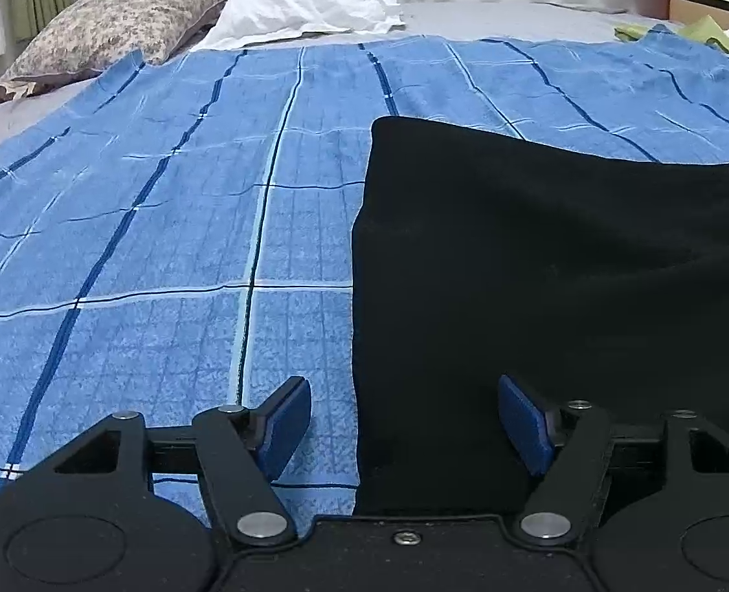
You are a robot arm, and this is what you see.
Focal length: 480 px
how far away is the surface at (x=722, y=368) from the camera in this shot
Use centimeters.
I'd say 15.6 centimeters.
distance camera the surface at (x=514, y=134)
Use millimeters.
The camera is 386 millimeters from the surface at (x=514, y=134).
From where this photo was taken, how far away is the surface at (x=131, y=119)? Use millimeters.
I'd estimate 512 millimeters.
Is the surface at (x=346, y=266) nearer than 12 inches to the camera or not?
Yes.
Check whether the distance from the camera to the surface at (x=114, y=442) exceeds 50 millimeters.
Yes.
